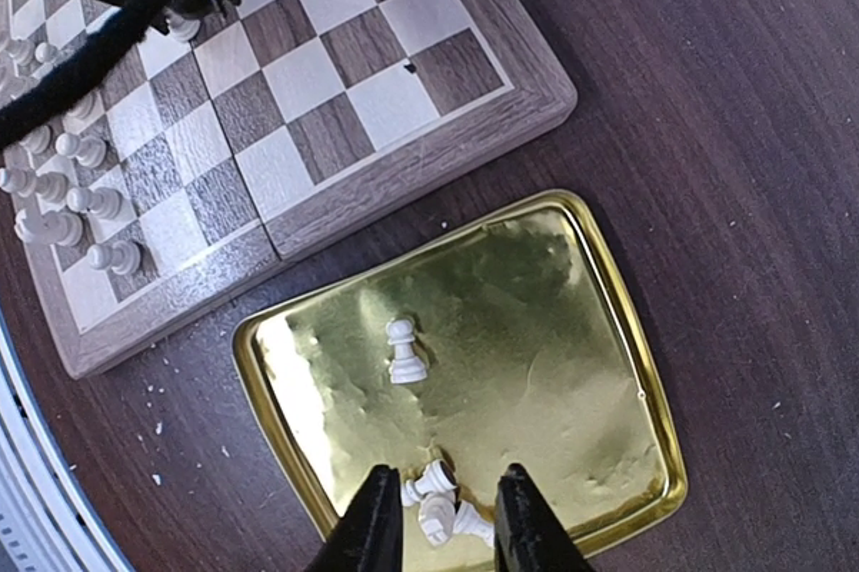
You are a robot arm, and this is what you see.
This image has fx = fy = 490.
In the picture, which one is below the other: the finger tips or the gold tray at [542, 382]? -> the finger tips
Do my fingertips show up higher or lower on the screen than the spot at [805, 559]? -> higher
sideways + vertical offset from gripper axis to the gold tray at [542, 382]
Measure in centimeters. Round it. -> 5 centimeters right, then 7 centimeters down
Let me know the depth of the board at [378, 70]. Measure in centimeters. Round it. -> 20 centimeters
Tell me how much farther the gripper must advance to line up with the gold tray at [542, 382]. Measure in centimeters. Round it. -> 10 centimeters
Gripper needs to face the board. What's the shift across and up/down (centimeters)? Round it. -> 3 centimeters left, then 7 centimeters up
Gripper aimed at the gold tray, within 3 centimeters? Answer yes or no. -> no
